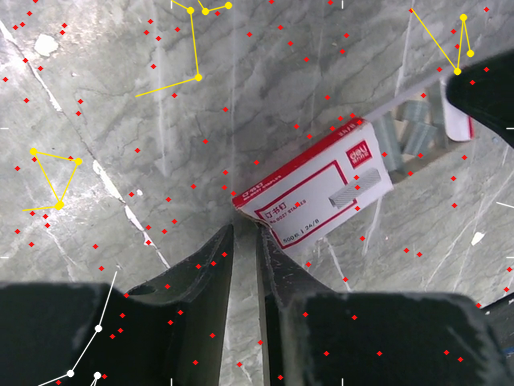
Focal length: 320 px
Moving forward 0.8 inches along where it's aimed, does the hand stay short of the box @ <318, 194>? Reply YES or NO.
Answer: NO.
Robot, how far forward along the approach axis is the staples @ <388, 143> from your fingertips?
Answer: 1.3 inches.
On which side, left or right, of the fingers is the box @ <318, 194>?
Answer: Right.
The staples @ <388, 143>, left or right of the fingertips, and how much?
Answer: Right by 2.7 inches.
